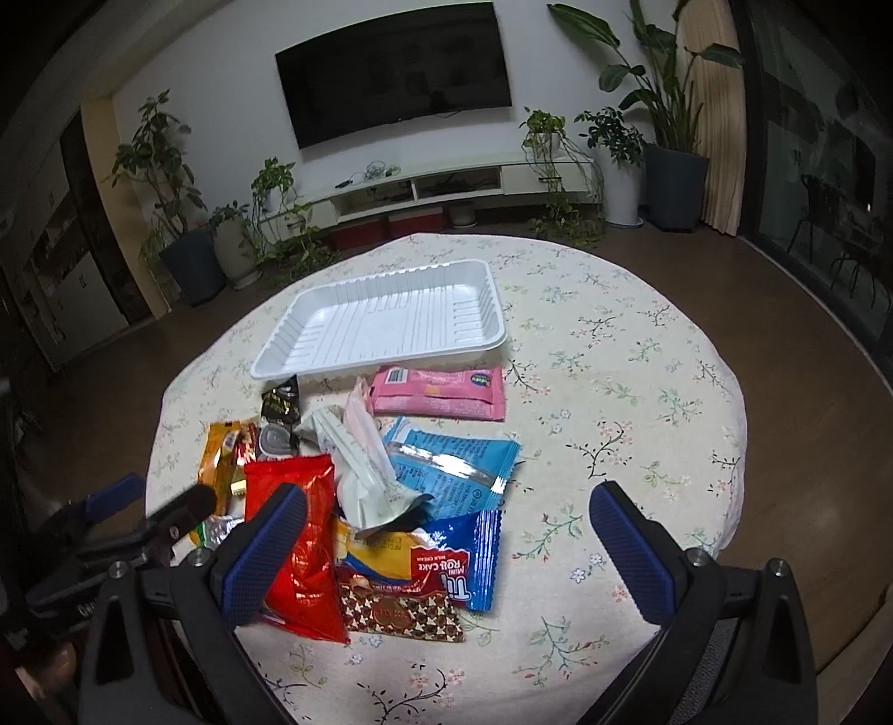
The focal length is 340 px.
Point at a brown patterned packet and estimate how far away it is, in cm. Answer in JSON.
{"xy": [397, 614], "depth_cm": 16.2}
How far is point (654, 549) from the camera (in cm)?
6.6
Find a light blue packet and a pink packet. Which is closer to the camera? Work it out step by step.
Light blue packet: pixel (447, 463), depth ~ 22.0 cm
Pink packet: pixel (441, 390), depth ~ 28.5 cm
Comparison: 22.0 < 28.5
Answer: light blue packet
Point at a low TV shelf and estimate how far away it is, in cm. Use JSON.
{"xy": [419, 189], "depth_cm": 178.0}
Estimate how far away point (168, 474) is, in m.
0.282
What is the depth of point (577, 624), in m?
0.151
